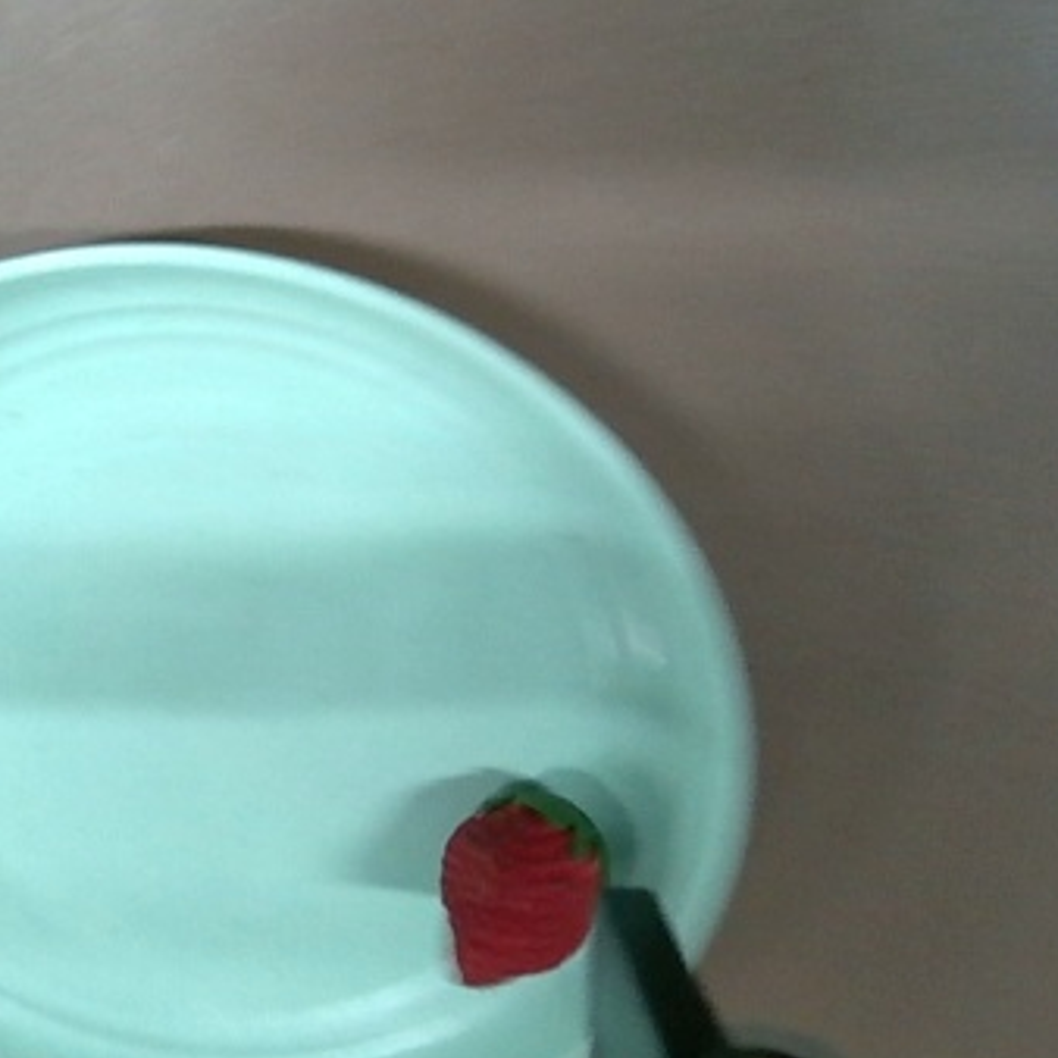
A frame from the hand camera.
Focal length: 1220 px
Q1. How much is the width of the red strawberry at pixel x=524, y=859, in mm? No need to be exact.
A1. 31 mm

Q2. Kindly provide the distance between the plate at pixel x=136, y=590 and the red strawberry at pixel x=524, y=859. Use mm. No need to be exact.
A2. 84 mm

